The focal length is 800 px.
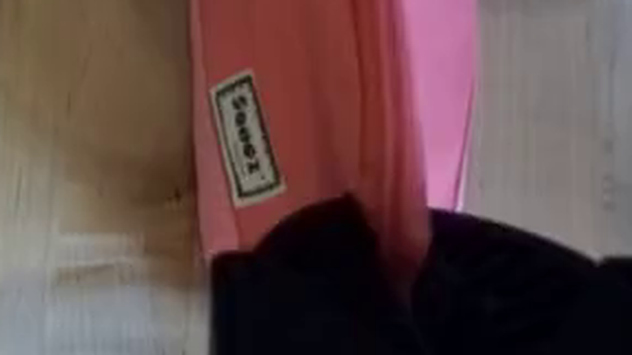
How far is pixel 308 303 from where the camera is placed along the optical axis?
128 mm

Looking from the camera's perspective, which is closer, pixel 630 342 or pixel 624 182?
pixel 630 342

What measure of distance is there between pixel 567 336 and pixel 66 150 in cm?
18.8

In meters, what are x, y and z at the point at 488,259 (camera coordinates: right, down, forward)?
(0.030, 0.014, 0.146)

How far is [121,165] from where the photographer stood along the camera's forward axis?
267 millimetres

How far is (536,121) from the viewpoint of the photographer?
29.3 centimetres

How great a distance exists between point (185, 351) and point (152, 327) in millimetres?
13

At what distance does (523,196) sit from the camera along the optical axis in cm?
28.7

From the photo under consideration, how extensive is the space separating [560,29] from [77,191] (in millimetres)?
180

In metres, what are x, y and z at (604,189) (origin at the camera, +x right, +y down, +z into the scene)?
(0.097, 0.004, 0.292)

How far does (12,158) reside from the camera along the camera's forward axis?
0.261 metres

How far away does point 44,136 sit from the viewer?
26.4 centimetres

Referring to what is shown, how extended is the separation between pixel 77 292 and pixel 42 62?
3.21 inches

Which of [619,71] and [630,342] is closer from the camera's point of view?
[630,342]

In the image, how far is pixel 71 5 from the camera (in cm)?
27.5

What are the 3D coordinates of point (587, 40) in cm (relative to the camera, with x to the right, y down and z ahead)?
(9.5, -4.9, 30.2)

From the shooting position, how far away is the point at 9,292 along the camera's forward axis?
0.829 feet

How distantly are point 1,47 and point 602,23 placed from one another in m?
0.214

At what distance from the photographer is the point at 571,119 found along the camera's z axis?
0.295 metres

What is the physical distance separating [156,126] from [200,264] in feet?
0.164
